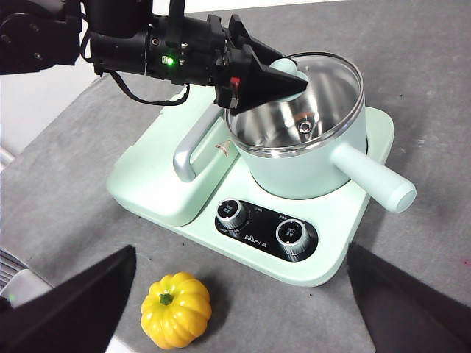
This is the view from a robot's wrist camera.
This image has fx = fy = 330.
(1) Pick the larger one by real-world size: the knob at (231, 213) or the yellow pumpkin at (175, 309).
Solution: yellow pumpkin
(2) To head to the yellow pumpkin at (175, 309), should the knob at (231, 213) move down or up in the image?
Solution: down
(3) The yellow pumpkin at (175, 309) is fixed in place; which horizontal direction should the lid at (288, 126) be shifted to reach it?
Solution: left
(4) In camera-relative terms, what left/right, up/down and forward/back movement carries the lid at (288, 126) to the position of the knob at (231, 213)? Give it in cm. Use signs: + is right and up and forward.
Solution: [-6.9, -10.4, -0.4]
